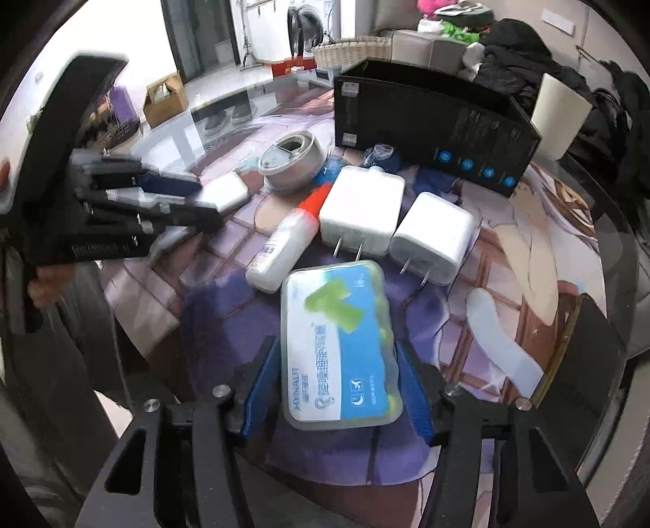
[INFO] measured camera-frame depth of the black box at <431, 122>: 15.8 centimetres
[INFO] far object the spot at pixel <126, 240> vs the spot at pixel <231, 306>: the spot at pixel <231, 306>
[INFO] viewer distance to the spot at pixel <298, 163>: 16.2 centimetres
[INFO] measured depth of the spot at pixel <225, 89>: 152.9 centimetres
